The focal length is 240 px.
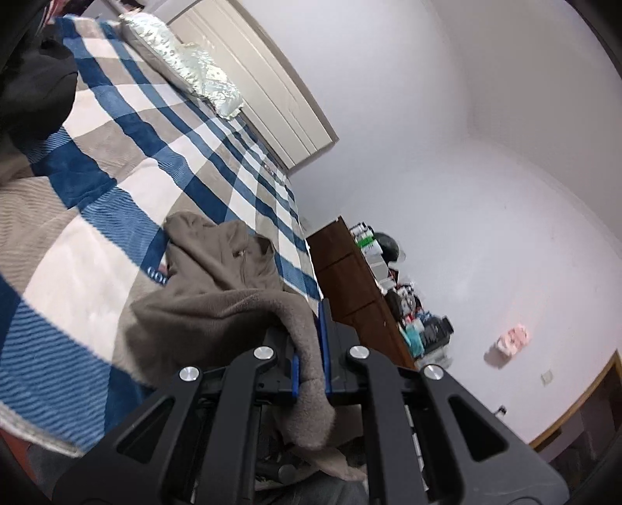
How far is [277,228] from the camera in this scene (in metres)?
1.04

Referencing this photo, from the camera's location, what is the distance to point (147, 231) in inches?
14.16

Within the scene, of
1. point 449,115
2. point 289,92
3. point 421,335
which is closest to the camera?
point 421,335

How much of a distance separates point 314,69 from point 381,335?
1886mm

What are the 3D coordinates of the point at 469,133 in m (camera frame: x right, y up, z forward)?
(1.819, 1.342, 2.034)

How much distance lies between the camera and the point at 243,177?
103.5 cm

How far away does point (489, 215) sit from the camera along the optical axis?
1.48 m

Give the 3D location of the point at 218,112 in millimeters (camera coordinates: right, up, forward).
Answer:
(-552, 837, 1197)

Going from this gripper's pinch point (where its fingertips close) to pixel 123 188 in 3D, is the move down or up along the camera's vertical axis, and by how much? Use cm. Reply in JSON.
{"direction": "up", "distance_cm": 15.2}

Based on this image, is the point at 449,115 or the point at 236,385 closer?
the point at 236,385

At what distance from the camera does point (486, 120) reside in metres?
1.75

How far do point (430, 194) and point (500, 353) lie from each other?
57.00 inches

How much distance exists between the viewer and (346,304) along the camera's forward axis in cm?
128.2

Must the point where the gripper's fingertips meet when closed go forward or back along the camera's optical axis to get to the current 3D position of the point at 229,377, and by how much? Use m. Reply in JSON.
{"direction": "back", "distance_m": 0.067}

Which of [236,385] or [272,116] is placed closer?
[236,385]

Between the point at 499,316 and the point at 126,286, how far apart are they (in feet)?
5.52

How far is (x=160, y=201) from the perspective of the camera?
43.6cm

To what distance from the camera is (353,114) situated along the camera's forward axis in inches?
69.81

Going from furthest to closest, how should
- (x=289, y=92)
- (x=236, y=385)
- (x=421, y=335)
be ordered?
(x=289, y=92) > (x=421, y=335) > (x=236, y=385)

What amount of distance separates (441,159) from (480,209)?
794 millimetres

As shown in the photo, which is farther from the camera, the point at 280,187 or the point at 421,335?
the point at 280,187

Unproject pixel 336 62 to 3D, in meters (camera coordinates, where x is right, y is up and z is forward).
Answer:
(0.208, 1.494, 1.449)

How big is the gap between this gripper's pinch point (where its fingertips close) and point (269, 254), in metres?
0.52

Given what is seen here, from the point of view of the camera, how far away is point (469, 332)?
1.15 meters

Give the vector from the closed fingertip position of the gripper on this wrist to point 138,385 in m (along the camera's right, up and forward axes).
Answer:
(-0.206, -0.127, 0.067)

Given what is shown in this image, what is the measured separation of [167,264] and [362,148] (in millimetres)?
2027

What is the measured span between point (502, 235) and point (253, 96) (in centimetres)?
213.2
